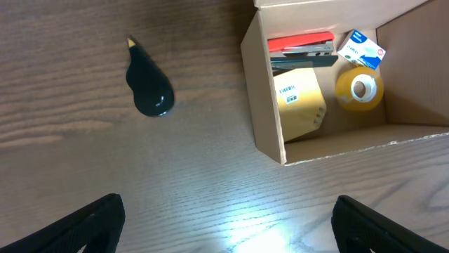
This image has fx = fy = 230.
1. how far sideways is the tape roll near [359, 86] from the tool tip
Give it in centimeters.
Right 17.3 centimeters.
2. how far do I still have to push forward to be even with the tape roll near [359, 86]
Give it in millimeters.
About 216 millimeters.
